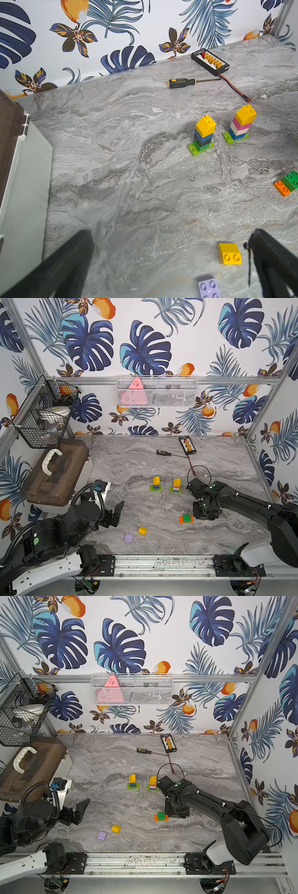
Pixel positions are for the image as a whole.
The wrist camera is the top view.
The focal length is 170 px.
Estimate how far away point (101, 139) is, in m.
0.473
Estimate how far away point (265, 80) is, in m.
0.617
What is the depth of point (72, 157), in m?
0.444
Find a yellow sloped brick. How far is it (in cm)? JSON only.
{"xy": [229, 253], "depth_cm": 30.6}
